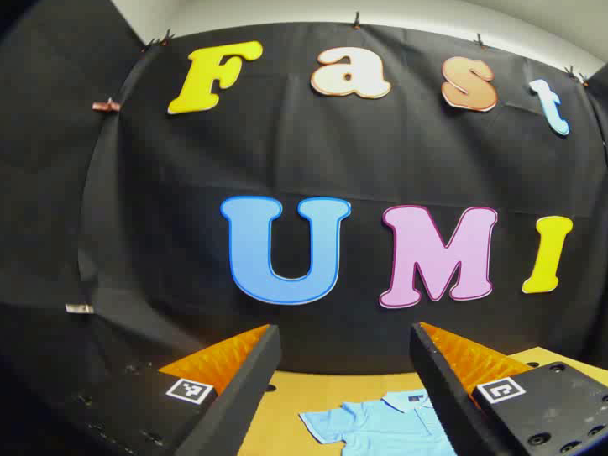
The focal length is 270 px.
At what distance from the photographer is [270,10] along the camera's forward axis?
0.767 m

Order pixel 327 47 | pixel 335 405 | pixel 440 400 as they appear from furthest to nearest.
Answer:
1. pixel 327 47
2. pixel 335 405
3. pixel 440 400

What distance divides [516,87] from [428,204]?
2.066 ft

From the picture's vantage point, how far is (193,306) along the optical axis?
732mm

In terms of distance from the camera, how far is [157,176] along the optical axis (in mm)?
705

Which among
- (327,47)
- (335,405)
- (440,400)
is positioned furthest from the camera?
(327,47)

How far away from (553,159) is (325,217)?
0.795 meters

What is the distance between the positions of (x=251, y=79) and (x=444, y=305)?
0.947 meters

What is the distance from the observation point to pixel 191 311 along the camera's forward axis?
0.735 meters

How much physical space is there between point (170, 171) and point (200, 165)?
0.101m

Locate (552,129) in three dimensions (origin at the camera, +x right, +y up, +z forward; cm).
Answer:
(83.4, 37.2, 57.0)

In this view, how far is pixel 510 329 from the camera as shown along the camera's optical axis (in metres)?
0.658

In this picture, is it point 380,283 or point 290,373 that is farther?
point 290,373

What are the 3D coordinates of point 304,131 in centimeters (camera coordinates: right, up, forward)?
(-0.6, 28.8, 67.8)

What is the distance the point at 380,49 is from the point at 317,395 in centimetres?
124.8

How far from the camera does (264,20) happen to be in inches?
30.27

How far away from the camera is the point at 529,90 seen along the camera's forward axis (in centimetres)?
58.6

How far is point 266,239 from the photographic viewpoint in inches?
26.71

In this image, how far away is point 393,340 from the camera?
69.9 centimetres

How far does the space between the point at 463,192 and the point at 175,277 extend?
34.10 inches

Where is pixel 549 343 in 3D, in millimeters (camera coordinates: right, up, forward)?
(936, -577, 643)

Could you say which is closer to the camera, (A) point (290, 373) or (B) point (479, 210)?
(B) point (479, 210)

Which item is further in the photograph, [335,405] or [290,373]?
[290,373]
